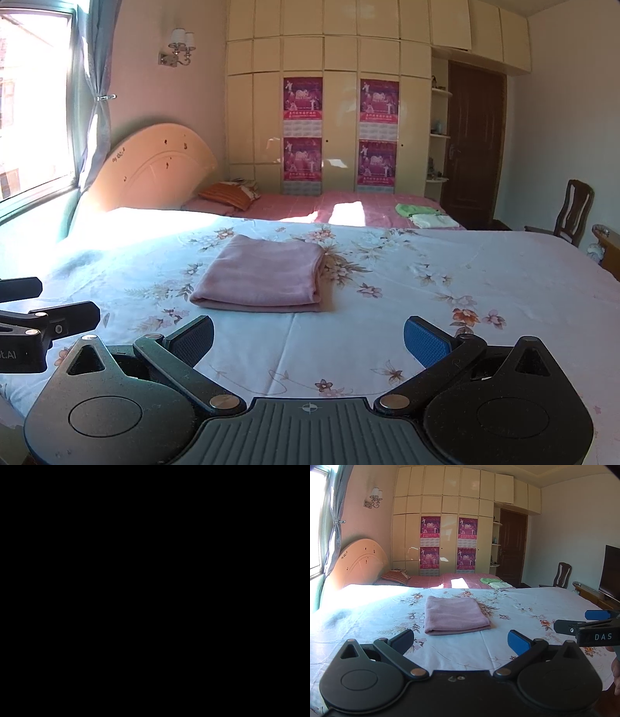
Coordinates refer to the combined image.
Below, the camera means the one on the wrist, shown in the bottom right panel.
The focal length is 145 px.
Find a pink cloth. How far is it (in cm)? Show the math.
Position in the image: (454, 615)
Endpoints: (424, 615), (487, 617)
Size in pixels = √((487 − 424)² + (617 − 615)²) = 63 px
Real size ≈ 24.4 cm
Distance = focal length × real size ÷ size in pixels = 145 × 24.4 ÷ 63 = 56.2 cm
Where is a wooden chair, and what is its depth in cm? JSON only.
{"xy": [563, 575], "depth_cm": 235.6}
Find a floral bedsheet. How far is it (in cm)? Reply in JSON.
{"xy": [523, 606], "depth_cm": 73.5}
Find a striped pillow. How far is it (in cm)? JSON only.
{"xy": [396, 577], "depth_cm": 192.1}
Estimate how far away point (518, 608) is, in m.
0.721
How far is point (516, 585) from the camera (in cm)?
384.0
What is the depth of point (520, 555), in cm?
357.4
